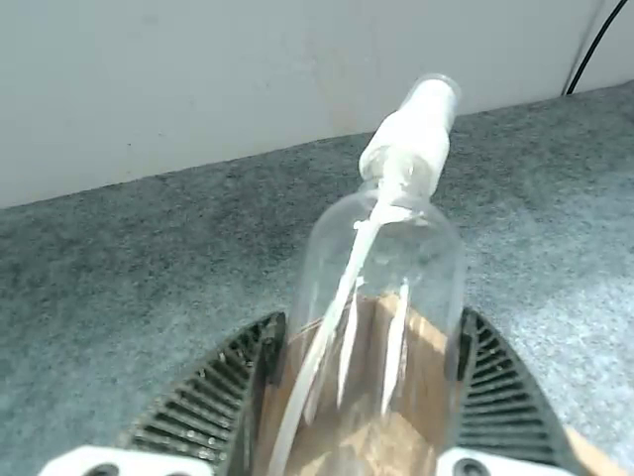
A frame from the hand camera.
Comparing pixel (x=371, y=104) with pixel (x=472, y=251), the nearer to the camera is pixel (x=472, y=251).
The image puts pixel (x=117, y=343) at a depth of 185 mm.
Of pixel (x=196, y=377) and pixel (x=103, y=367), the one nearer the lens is pixel (x=196, y=377).
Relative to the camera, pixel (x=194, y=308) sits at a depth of 197 mm.
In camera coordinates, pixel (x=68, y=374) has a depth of 175 mm.
